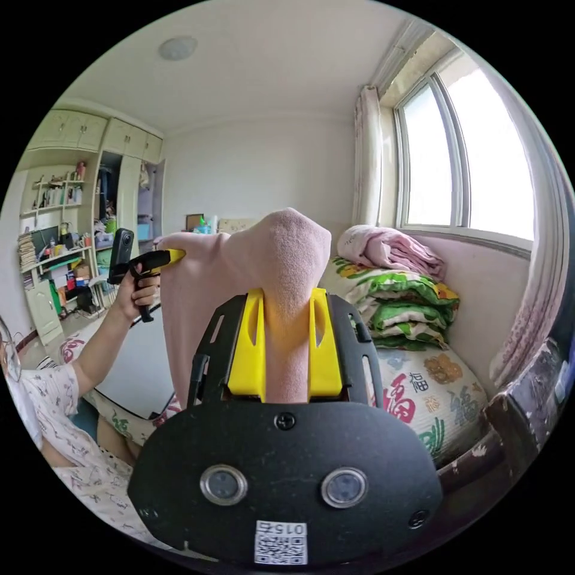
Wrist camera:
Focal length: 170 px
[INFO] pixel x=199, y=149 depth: 93.2in
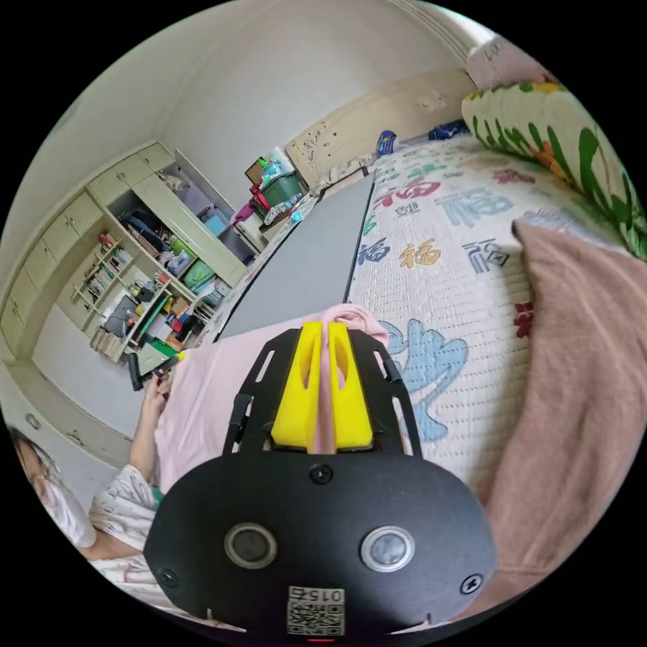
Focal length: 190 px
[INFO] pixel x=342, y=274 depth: 16.1in
